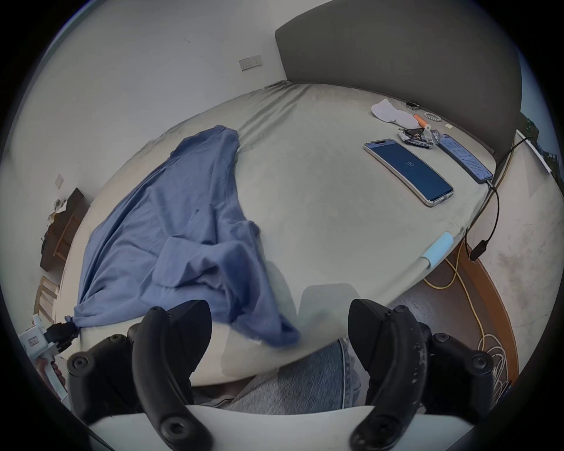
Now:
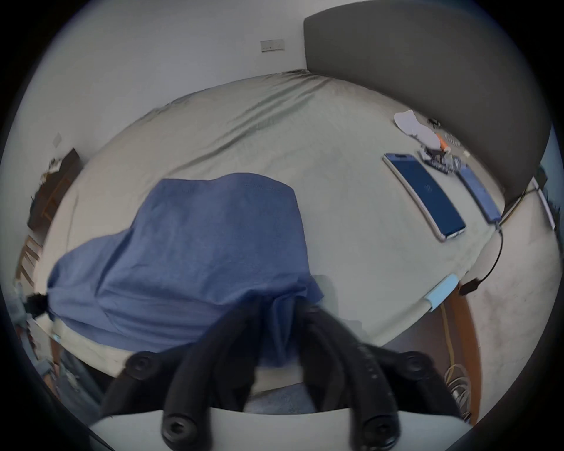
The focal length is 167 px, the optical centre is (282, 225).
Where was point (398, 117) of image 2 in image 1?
[375, 108]
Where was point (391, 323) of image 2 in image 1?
[392, 284]
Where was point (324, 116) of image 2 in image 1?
[307, 122]
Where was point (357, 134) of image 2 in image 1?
[339, 131]
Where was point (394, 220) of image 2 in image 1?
[380, 197]
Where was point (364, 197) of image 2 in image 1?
[349, 184]
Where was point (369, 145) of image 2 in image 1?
[350, 139]
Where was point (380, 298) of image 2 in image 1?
[376, 263]
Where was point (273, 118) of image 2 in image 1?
[262, 133]
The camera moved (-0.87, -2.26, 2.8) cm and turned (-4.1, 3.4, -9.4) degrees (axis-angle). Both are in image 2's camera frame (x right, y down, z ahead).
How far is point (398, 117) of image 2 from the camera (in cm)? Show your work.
In image 1: (375, 108)
Lens distortion: too large to triangulate
Estimated depth ≈ 27.7 cm
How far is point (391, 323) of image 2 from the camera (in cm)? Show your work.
In image 1: (392, 284)
Lens distortion: too large to triangulate
Estimated depth ≈ 10.1 cm
